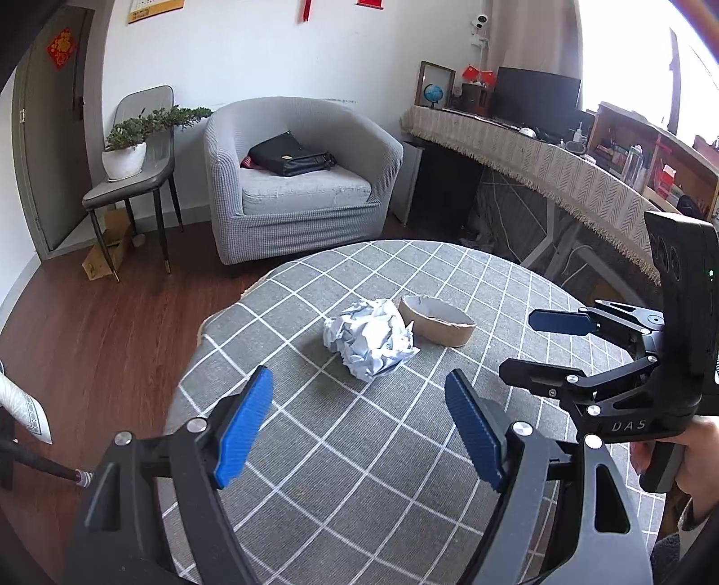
Question: How far does the camera sit from point (380, 366)?
(1) 9 cm
(2) 16 cm
Answer: (2) 16 cm

Question: Check whether the distance from the camera to point (523, 277) exceeds 40 cm.
(1) No
(2) Yes
Answer: (1) No

Question: Does point (472, 485) fall at a range of less than 8 cm from the camera?
(1) Yes
(2) No
Answer: (2) No

Question: What is the Euclidean distance between point (502, 359) and point (481, 469)?
(1) 17 cm
(2) 29 cm
Answer: (1) 17 cm

